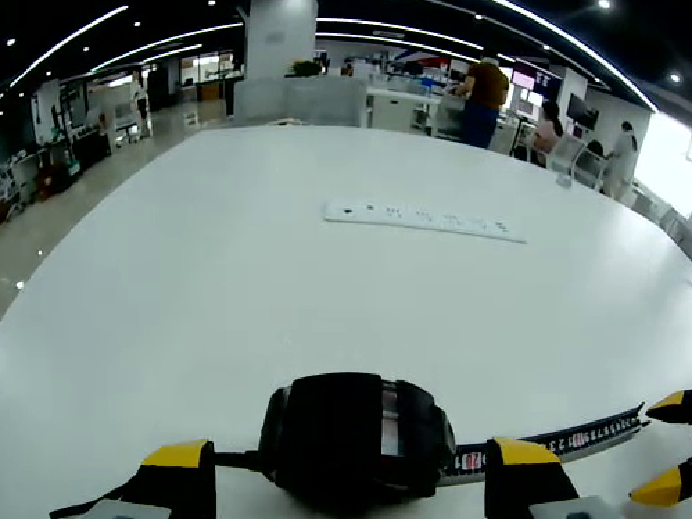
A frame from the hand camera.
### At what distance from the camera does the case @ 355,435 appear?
approximately 8.7 cm

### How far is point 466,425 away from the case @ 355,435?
approximately 12.3 cm

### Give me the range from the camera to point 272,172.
approximately 49.0 cm

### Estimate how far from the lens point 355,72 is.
approximately 466.9 cm

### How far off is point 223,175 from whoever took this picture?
approximately 48.3 cm

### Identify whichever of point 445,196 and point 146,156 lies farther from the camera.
point 146,156

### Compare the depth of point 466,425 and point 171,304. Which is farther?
point 171,304

